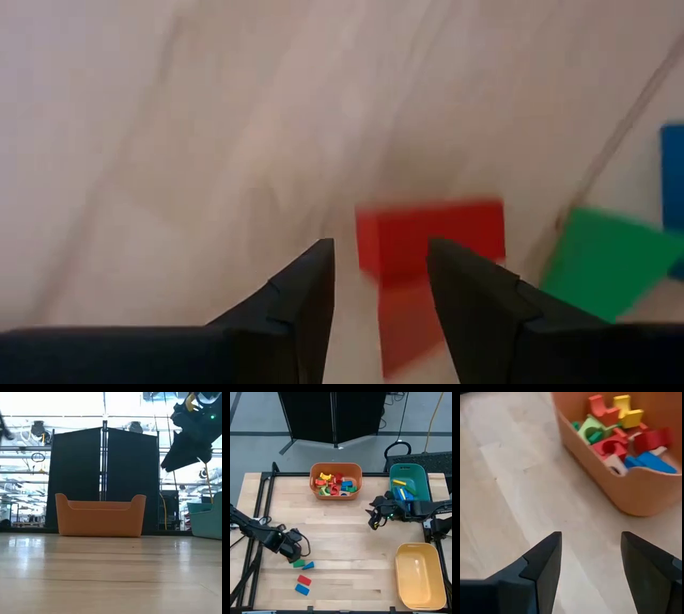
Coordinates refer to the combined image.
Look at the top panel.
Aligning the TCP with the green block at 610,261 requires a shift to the right.
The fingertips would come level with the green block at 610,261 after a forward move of 21 mm.
